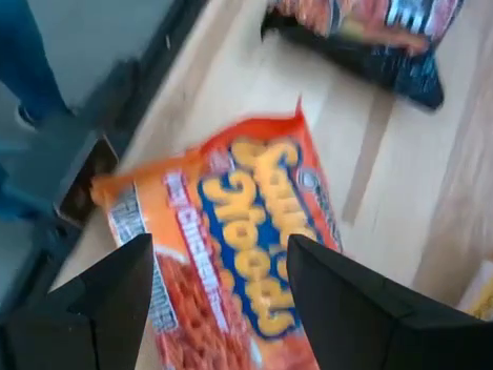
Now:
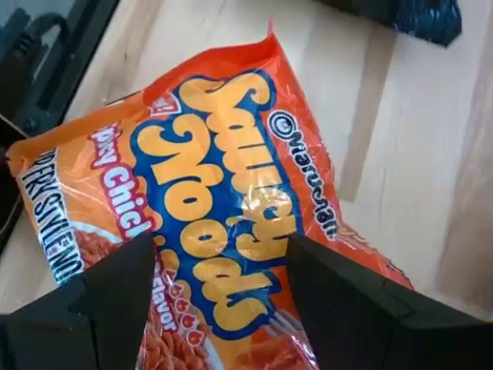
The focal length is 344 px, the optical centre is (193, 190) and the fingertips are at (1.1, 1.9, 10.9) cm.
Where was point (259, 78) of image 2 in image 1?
[290, 144]
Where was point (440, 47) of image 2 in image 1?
[429, 110]
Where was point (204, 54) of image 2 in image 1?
[248, 121]
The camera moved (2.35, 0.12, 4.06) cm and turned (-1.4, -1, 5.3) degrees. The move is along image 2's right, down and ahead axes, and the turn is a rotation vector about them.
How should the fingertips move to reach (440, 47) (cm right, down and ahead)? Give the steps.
Match in image 1: (429, 110)
Lens distortion: small
With the camera's turn undone = (429, 110) rotated by (1.4, 1, -5.3) degrees = (431, 78)
Disparity in y = 78 - 47 = 31 px
Pixels from centre = 78 - 190 = -112 px
Depth = (focal length * move down - pixels from centre * move ahead) / disparity = (344 * 0.12 - (-112) * 4.06) / 31 = (41.28 - (-454.72)) / 31 = 496 / 31 = 16.0 cm
Right of the camera: about 11.7 cm
Down from the camera: about -6.7 cm
Offset = (right, down, depth) - fingertips = (11.7, -6.7, 16.0) - (1.1, 1.9, 10.9) = (10.6, -8.6, 5.1) cm
Between the fingers? no
